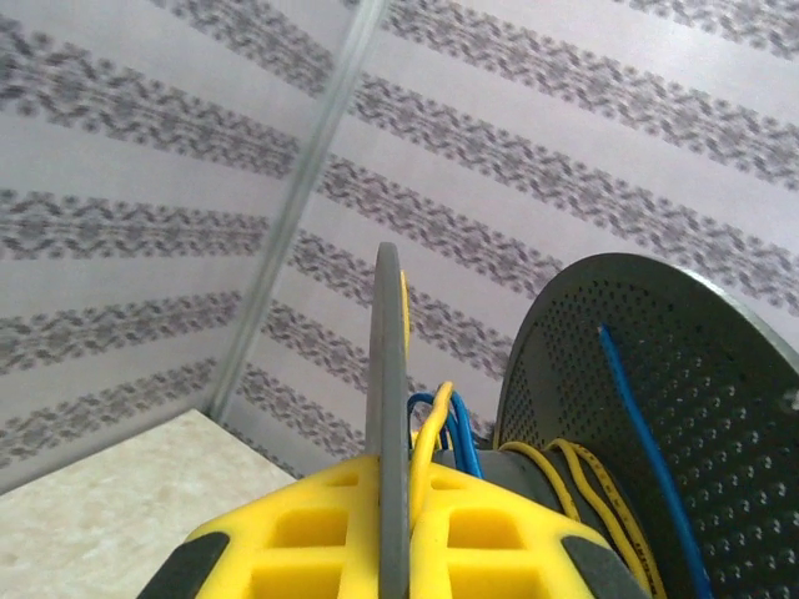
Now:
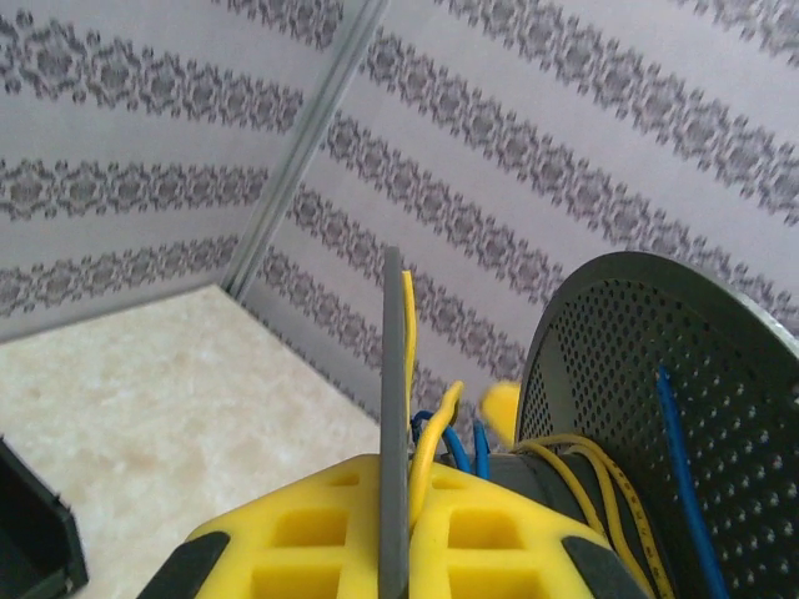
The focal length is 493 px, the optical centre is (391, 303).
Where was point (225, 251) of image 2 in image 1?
[203, 374]
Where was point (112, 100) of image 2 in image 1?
[88, 251]
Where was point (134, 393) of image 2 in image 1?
[117, 540]
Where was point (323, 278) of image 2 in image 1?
[304, 389]
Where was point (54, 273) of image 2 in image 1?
[30, 424]
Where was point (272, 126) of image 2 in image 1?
[241, 252]
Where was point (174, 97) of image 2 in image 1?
[146, 240]
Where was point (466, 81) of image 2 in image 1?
[416, 192]
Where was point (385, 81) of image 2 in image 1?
[342, 199]
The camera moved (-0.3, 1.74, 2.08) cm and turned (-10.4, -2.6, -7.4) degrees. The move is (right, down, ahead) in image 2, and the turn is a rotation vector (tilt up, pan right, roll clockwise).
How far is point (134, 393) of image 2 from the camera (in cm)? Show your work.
Same point in image 1: (117, 540)
Lens distortion: small
With the camera's turn undone = (117, 540) rotated by (10.4, 2.6, 7.4) degrees = (140, 402)
Disparity in y = 402 - 393 = 9 px, too small to triangulate
Depth: about 61.5 cm
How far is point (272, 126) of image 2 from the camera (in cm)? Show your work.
Same point in image 1: (241, 252)
Lens distortion: small
With the camera's turn undone = (241, 252) rotated by (10.4, 2.6, 7.4) degrees = (274, 142)
Disparity in y = 142 - 126 = 16 px
Pixels from centre = 142 - 303 = -161 px
Depth = (focal length * move down - pixels from centre * move ahead) / disparity = (493 * 1.74 - (-161) * 2.08) / 16 = (857.82 - (-334.88)) / 16 = 1192.7 / 16 = 74.5 cm
